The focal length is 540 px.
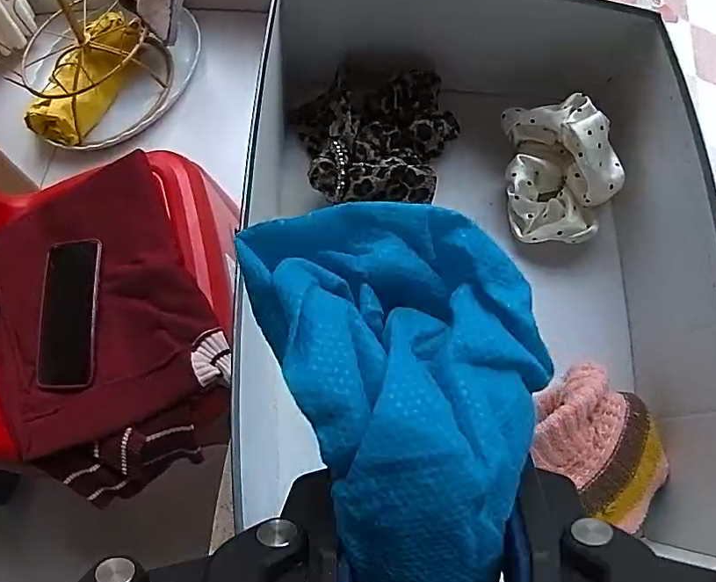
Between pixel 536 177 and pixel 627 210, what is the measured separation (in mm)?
59

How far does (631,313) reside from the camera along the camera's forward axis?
280 mm

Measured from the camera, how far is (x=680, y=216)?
22.7 centimetres

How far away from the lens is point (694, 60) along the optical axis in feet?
1.11

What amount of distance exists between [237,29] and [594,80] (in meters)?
0.91

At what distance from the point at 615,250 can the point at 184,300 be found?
15.76 inches

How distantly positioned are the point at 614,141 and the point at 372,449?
0.30 meters

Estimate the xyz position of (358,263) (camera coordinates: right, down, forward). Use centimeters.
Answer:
(0.0, -0.5, 8.9)

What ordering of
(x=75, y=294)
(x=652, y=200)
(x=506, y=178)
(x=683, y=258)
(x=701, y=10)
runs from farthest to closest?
1. (x=75, y=294)
2. (x=701, y=10)
3. (x=506, y=178)
4. (x=652, y=200)
5. (x=683, y=258)

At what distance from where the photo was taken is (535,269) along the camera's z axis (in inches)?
11.37

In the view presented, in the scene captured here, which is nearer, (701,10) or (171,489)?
(701,10)

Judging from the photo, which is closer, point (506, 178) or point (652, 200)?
point (652, 200)

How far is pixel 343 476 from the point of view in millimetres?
73

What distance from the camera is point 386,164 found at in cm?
25.8

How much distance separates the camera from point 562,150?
28.2 cm

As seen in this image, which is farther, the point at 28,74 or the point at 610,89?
the point at 28,74

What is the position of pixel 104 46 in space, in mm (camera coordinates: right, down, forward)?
(-493, -456, 871)

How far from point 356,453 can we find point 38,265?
1.956 ft

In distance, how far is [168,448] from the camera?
0.51 meters

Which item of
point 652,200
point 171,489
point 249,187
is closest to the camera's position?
point 249,187

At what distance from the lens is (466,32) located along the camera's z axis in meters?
0.26

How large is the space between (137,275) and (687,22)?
0.57m

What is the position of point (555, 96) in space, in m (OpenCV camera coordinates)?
(0.125, -0.127, 0.316)
